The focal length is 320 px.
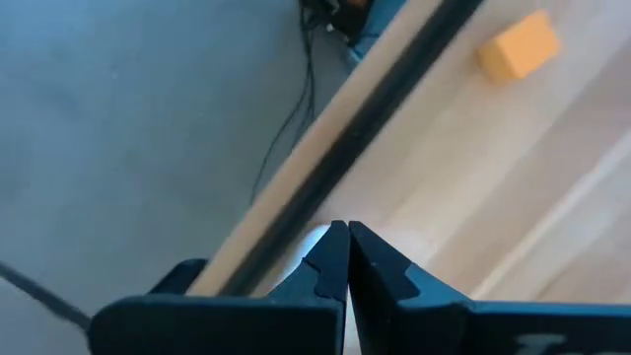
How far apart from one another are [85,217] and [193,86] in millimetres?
631

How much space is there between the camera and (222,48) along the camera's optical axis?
1.02 metres

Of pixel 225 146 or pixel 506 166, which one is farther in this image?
pixel 225 146

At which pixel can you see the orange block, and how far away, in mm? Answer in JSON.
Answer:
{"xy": [518, 46], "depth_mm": 197}

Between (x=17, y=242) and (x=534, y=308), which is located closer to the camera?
(x=534, y=308)

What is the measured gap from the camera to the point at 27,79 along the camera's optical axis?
3.439 ft

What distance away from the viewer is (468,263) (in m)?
0.26

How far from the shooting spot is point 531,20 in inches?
7.64

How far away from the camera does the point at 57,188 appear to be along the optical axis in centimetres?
112.7

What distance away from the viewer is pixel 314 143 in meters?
0.23

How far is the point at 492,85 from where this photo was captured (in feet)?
0.75

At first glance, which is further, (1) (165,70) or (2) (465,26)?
(1) (165,70)

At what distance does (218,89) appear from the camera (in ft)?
3.45

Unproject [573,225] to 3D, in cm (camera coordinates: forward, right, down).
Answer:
(25.0, 20.2, 3.5)

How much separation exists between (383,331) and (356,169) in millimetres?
183

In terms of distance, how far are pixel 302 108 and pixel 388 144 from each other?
85.7cm

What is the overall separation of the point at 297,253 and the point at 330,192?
0.171 ft

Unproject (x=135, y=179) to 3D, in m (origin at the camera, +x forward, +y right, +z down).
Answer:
(1.118, -0.644, -0.003)
